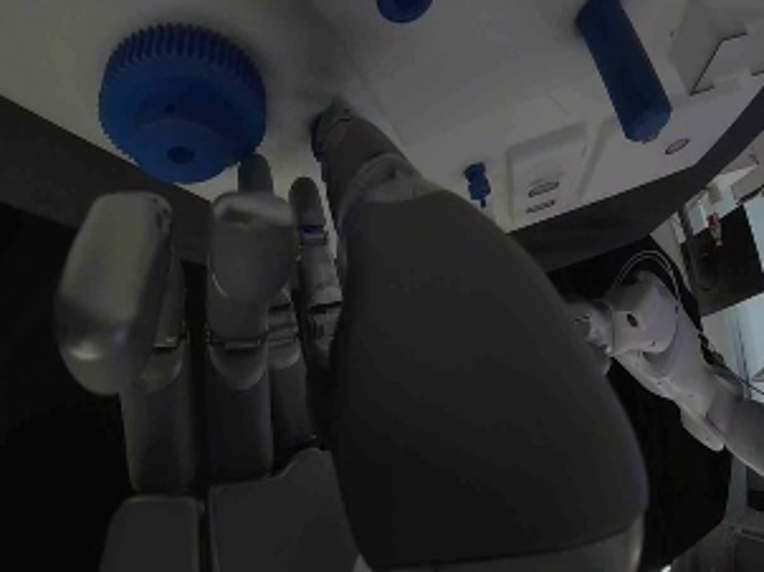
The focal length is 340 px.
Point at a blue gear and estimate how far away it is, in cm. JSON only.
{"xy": [178, 94], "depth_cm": 9.2}
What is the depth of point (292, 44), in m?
0.105
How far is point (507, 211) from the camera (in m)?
0.286
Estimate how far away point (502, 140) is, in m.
0.185
